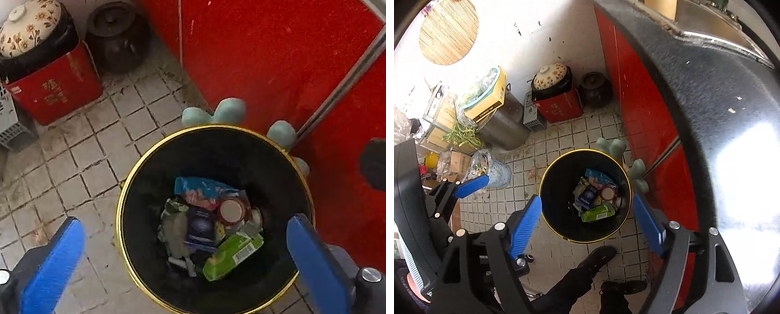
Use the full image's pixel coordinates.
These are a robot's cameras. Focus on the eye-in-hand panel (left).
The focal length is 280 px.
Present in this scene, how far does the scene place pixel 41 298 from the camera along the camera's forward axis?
0.070 metres

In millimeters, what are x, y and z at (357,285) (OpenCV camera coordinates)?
(51, 40, 70)

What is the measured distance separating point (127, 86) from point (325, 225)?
2.514 ft

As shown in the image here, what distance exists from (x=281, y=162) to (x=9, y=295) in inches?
13.82

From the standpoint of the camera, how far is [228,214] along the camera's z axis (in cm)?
50.0

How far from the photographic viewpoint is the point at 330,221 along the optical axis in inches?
19.04

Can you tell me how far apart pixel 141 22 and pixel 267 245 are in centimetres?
75.7

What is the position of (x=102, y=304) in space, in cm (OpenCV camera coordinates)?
(-26.5, 44.3, 73.1)

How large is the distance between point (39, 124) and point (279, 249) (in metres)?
0.868

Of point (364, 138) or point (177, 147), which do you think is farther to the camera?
point (177, 147)

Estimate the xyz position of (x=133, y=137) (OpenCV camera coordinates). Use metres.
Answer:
(-0.192, -0.061, 0.896)

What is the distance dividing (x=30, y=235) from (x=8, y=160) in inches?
11.34

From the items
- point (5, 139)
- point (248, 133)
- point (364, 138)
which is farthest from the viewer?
point (5, 139)

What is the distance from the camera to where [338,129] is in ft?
1.120

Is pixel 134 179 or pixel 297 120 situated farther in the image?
pixel 297 120

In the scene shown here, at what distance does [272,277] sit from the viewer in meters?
0.353

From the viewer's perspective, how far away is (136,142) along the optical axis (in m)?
0.891

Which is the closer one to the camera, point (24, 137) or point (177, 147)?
point (177, 147)

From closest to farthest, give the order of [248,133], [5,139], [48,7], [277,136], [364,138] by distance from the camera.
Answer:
[364,138]
[248,133]
[277,136]
[48,7]
[5,139]

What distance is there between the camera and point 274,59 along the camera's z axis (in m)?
0.392

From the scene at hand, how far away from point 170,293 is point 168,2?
0.634m

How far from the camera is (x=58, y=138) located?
0.889 meters

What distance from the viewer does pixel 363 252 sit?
41.7cm
